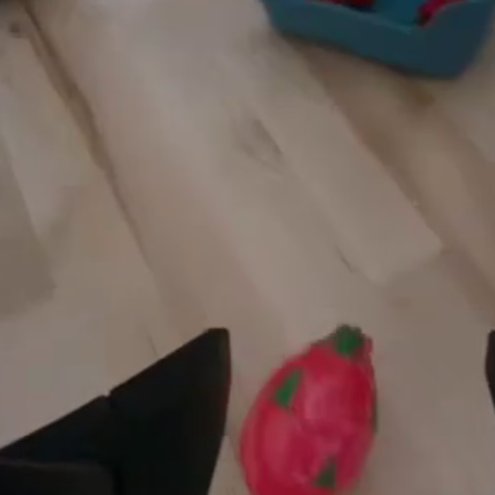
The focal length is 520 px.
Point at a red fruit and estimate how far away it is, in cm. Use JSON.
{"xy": [308, 425], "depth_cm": 18.2}
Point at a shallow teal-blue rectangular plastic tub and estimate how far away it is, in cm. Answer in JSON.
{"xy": [433, 48], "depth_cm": 27.6}
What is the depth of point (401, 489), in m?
0.21
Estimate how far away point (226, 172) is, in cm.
28.9
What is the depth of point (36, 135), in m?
0.31
